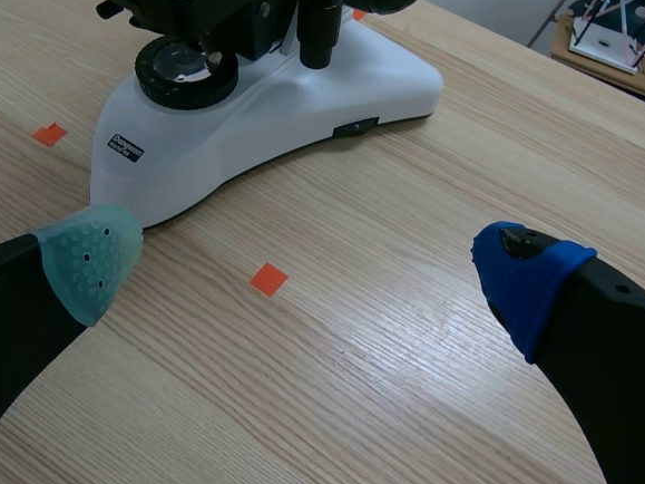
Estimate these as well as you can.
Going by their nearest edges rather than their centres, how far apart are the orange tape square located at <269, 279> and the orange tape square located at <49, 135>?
19.4 centimetres
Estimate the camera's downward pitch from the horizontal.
61 deg
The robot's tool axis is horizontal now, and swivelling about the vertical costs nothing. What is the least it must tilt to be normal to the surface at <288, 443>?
90 deg
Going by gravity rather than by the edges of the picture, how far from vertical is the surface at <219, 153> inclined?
5 deg
